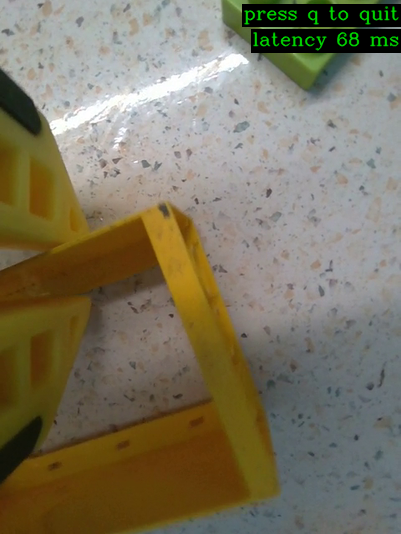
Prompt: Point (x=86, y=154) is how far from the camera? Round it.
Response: Point (x=86, y=154) sits about 10 cm away.

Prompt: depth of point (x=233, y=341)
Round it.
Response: Roughly 10 cm.

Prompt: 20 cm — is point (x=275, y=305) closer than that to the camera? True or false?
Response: true

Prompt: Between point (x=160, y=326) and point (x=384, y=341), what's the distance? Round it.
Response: It comes to 6 cm.

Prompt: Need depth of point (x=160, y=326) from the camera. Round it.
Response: It's 10 cm away.

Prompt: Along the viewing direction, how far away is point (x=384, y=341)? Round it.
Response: Somewhere near 9 cm.

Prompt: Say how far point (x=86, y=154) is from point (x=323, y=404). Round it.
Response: Roughly 10 cm in a straight line.

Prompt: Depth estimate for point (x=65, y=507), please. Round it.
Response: That's 8 cm.

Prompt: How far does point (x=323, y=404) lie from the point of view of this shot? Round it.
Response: Somewhere near 10 cm.

